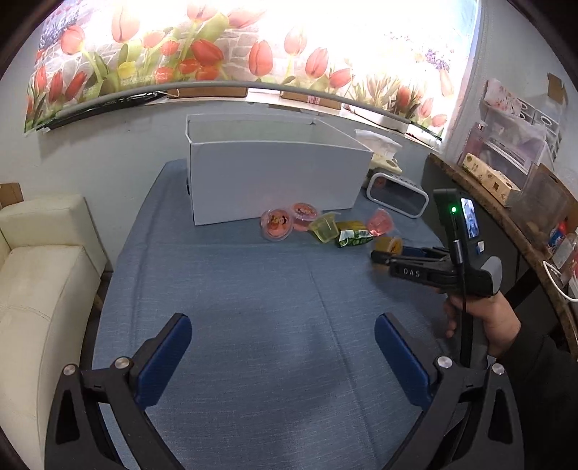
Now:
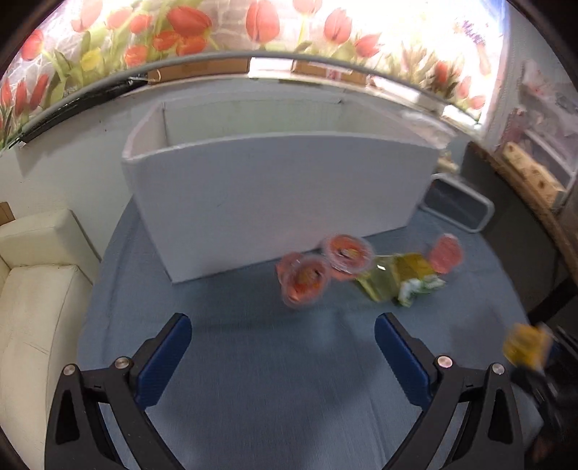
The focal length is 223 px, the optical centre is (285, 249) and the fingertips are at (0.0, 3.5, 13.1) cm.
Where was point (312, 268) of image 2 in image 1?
[281, 214]
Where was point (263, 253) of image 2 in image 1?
[251, 213]
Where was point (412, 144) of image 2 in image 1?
[356, 150]
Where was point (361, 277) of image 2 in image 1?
[314, 228]
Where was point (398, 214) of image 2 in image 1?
[346, 199]
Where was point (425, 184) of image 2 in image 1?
[363, 177]
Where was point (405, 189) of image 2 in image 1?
[346, 179]
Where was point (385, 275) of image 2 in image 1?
[328, 224]
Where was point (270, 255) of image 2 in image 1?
[255, 214]
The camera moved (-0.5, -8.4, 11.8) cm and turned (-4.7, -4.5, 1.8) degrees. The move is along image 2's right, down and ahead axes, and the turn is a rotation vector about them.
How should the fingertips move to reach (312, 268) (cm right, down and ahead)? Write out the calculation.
In image 1: (281, 214)
Lens distortion: small
Without the rotation = (281, 214) rotated by (4.7, 4.5, -1.8) degrees = (297, 195)
Disparity in y = 195 - 268 = -73 px
Pixels from centre = 195 - 249 = -54 px
Depth = (focal length * move down - pixels from centre * move ahead) / disparity = (223 * (-8.4) - (-54) * 11.8) / (-73) = (-1873.2 - (-637.2)) / (-73) = -1236 / (-73) = 16.9 cm
Right of the camera = (x - centre x) * depth / focal length = (312 - 285) * 16.9 / 223 = 2.0 cm
Down from the camera = (y - centre y) * depth / focal length = (268 - 249) * 16.9 / 223 = 1.4 cm
Offset = (right, down, depth) - fingertips = (2.0, 1.4, 16.9) - (0.0, 3.5, 13.1) = (2.0, -2.1, 3.8) cm
Would the fingertips close on that exact spot? no
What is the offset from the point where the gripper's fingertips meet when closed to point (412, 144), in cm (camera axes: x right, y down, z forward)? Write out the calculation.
In image 1: (356, 150)
Lens distortion: too large to triangulate
Depth by eye: about 15.7 cm
Right of the camera: about 11.3 cm
Down from the camera: about -9.3 cm
Offset = (right, down, depth) - fingertips = (11.3, -9.3, 15.7) - (0.0, 3.5, 13.1) = (11.3, -12.8, 2.6) cm
Would the fingertips close on that exact spot? no
